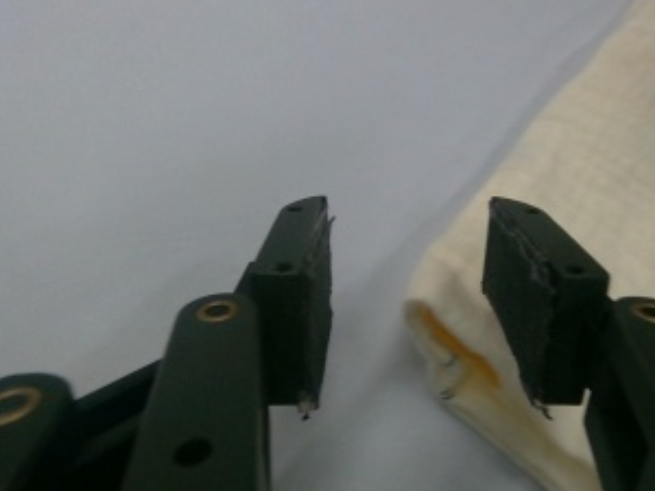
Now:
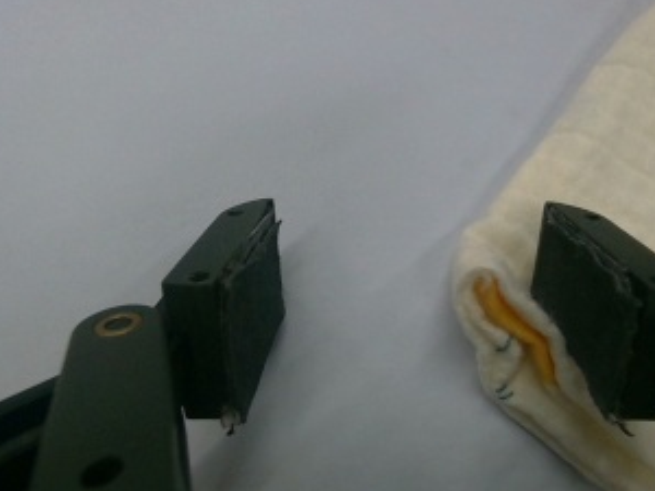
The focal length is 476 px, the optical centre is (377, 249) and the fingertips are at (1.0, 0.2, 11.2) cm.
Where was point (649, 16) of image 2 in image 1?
[575, 82]
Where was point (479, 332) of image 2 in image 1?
[428, 350]
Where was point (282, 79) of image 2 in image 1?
[266, 118]
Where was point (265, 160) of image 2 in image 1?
[249, 188]
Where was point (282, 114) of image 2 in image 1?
[265, 148]
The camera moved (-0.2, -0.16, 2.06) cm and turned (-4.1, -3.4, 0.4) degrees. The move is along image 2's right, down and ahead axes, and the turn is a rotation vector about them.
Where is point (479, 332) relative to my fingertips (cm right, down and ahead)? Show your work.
Same point in image 1: (428, 350)
Lens distortion: small
Without the rotation = (428, 350) rotated by (4.1, 3.4, -0.4) degrees = (457, 315)
Parallax in x = 457 - 479 = -22 px
Pixels from centre = 457 - 377 = 80 px
Depth = (focal length * move right - pixels from centre * move ahead) / parallax = (476 * (-0.2) - 80 * 2.06) / (-22) = (-95.2 - 164.8) / (-22) = -260 / (-22) = 11.8 cm
Right of the camera = (x - centre x) * depth / focal length = (479 - 377) * 11.8 / 476 = 2.5 cm
Down from the camera = (y - centre y) * depth / focal length = (332 - 249) * 11.8 / 476 = 2.1 cm
Offset = (right, down, depth) - fingertips = (2.5, 2.1, 11.8) - (1.0, 0.2, 11.2) = (1.5, 1.9, 0.6) cm
Between the fingers? no
